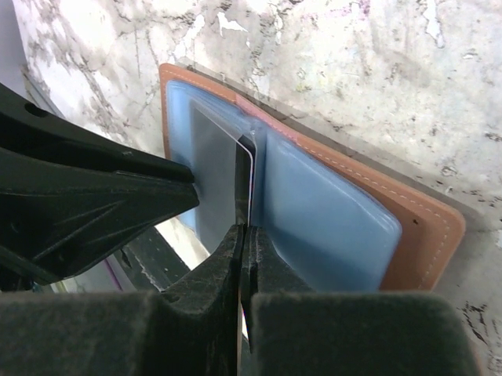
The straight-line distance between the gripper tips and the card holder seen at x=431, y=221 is 7.7 centimeters.
